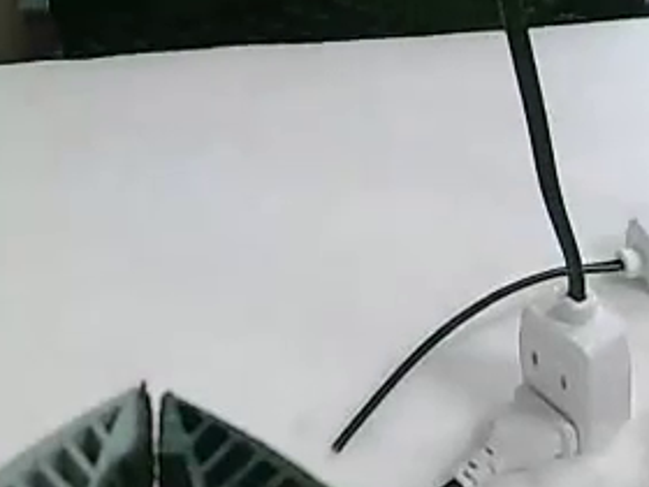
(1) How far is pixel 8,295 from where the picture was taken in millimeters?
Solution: The distance between the lens and pixel 8,295 is 351 mm.
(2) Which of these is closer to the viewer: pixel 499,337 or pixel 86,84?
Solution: The nearer to the camera, of pixel 499,337 and pixel 86,84, is pixel 499,337.
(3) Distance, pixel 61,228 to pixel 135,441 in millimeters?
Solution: Going straight from pixel 61,228 to pixel 135,441 covers 263 mm.
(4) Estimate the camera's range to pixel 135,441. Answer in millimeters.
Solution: From where the picture was taken, pixel 135,441 is about 120 mm away.
